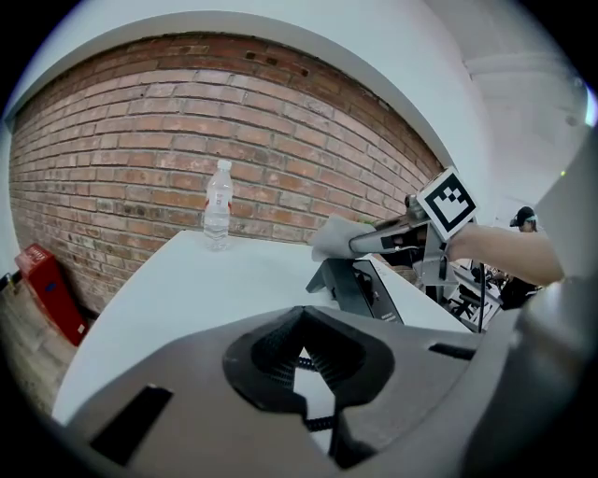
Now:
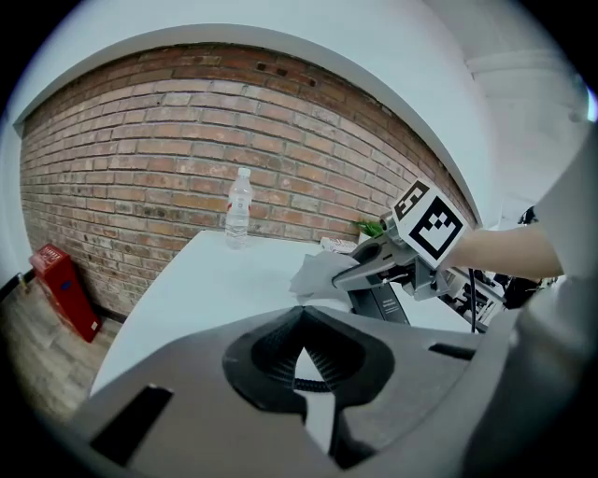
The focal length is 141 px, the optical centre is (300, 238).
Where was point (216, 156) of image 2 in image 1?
[197, 149]
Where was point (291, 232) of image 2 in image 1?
[279, 233]
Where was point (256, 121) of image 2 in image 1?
[242, 112]
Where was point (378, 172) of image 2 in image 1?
[375, 169]
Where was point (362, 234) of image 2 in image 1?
hidden
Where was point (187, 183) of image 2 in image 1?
[167, 179]
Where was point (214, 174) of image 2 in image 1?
[195, 168]
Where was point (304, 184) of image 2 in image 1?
[293, 180]
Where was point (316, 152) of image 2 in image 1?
[307, 145]
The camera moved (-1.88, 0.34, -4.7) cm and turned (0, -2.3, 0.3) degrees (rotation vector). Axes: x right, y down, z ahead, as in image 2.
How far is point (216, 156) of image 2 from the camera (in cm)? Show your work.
Match in image 1: (197, 149)
Lens distortion: too large to triangulate
Depth by eye ≈ 39.0 cm
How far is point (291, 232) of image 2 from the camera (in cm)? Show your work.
Match in image 1: (279, 233)
Lens distortion: small
With the camera's turn undone = (279, 233) rotated by (0, 2.3, -0.3) degrees = (285, 233)
Parallax in x = 285 - 291 = -6 px, too small to triangulate
Depth by eye ≈ 56.5 cm
